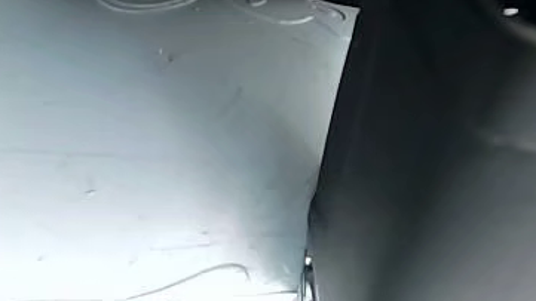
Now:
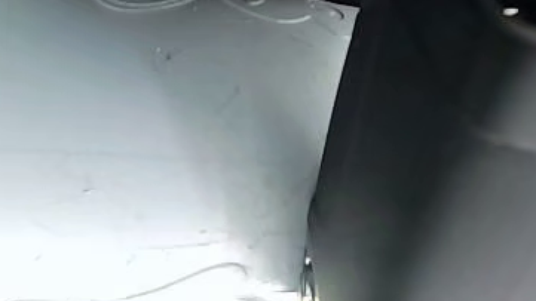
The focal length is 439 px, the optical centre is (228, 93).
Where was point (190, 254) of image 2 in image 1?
moved
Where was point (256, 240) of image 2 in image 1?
moved
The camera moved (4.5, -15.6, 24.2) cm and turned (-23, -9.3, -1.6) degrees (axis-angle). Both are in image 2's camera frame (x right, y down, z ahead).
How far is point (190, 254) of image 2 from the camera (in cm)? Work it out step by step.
Match in image 1: it moved, so can't triangulate
Depth ≈ 7.0 cm
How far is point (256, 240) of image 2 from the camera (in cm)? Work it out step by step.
Match in image 1: it moved, so can't triangulate
Depth ≈ 7.2 cm
